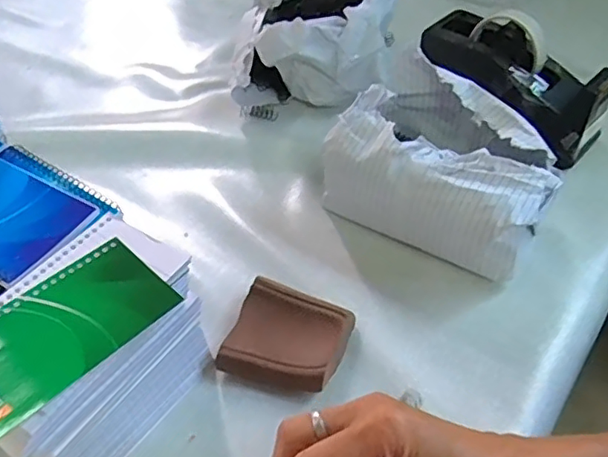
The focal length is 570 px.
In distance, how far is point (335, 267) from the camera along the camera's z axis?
0.515 meters

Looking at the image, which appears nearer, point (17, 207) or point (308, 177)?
point (17, 207)

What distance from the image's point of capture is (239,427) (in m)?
0.419

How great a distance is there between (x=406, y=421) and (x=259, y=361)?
0.179 metres

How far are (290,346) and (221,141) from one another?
28.8cm

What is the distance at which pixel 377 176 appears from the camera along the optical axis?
1.593 feet

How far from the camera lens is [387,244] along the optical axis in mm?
530

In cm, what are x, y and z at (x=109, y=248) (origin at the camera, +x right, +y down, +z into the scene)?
(-13.2, 1.4, 38.9)

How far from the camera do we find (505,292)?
0.494m

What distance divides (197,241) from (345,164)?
16.0cm

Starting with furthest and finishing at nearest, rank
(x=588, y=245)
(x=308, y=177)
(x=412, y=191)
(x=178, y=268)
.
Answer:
(x=308, y=177), (x=588, y=245), (x=412, y=191), (x=178, y=268)

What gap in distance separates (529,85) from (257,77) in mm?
304

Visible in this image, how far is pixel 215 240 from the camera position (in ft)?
1.791

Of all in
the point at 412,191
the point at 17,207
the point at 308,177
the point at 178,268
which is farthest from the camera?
the point at 308,177

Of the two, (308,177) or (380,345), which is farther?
(308,177)

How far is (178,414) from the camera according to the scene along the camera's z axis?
0.429 meters

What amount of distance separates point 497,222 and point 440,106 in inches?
6.76

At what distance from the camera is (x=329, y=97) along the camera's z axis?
2.207ft

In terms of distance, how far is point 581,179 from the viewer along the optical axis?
58.9 cm

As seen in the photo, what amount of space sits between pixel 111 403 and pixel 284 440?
0.444 feet

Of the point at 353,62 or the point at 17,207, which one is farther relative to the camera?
the point at 353,62

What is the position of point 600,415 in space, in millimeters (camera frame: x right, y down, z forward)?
(721, 454, 1385)

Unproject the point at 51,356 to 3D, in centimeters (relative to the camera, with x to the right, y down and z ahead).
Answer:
(-14.7, 7.5, 33.3)
